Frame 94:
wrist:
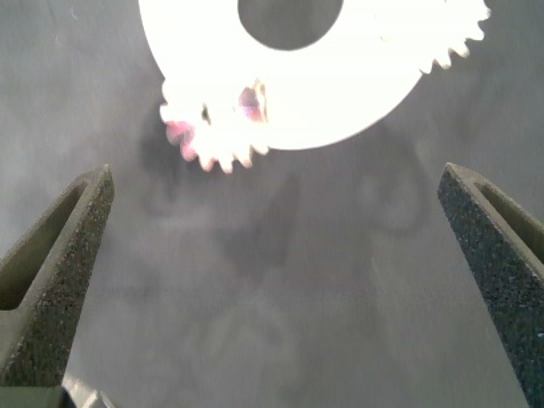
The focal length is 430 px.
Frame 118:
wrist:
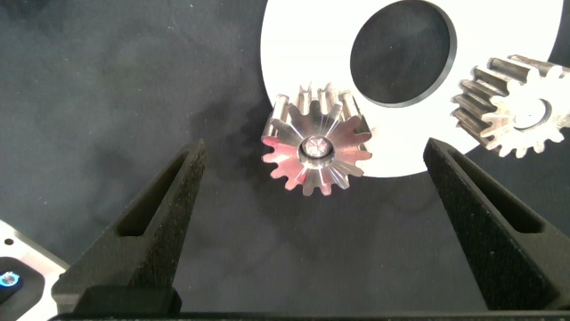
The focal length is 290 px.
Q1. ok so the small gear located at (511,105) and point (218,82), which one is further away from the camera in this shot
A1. Point (218,82).

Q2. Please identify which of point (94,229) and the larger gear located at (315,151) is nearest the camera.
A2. The larger gear located at (315,151).

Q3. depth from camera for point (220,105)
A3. 16.3 centimetres.

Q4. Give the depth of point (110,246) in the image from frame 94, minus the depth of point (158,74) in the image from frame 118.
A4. 10.4 centimetres.

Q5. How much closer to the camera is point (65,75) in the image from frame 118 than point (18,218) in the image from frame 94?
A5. 9.2 centimetres.

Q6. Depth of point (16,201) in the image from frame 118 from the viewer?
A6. 20.5 centimetres.

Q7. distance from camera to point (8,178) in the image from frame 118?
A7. 19.5 centimetres.

